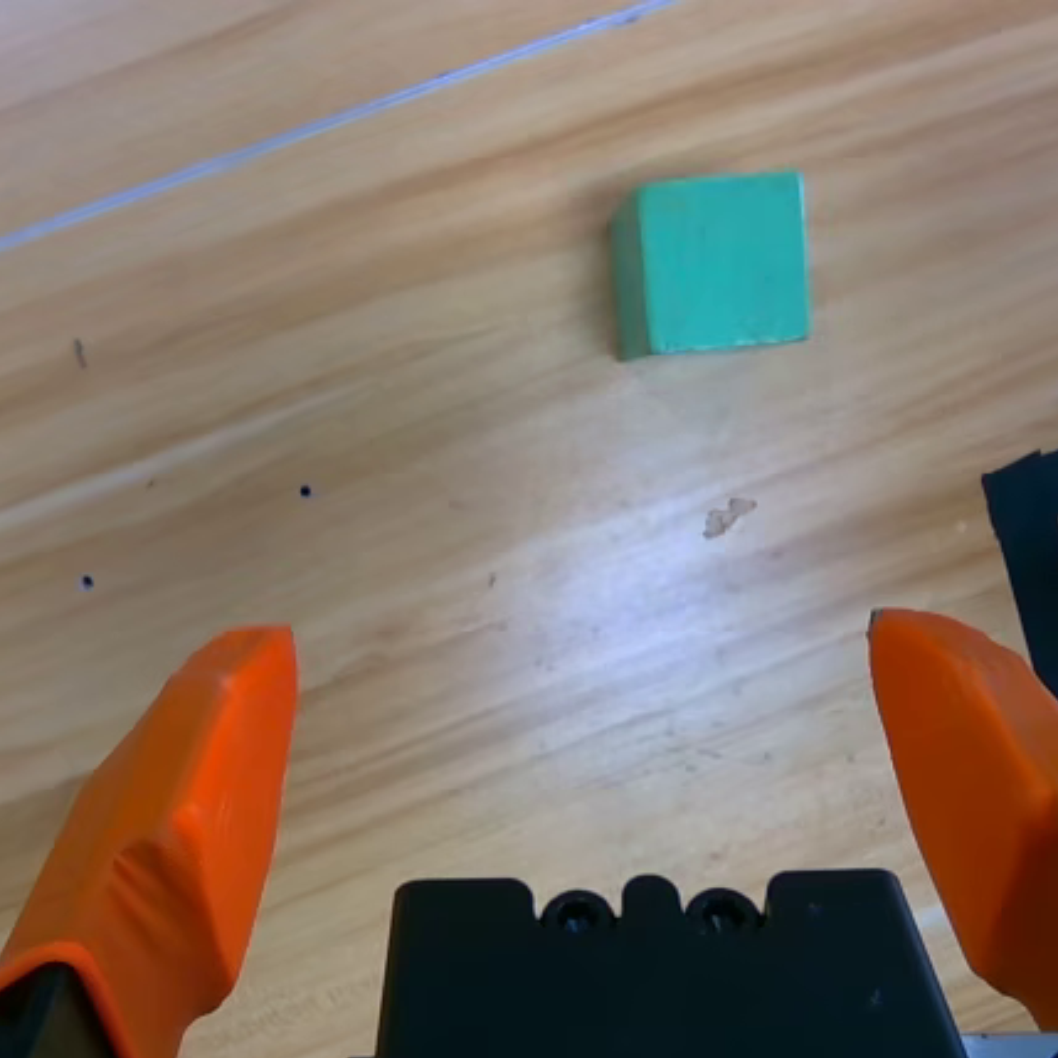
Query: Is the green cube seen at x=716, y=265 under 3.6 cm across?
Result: no
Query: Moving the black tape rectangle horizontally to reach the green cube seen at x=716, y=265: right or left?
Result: left
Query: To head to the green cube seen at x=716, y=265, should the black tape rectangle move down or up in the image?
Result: up
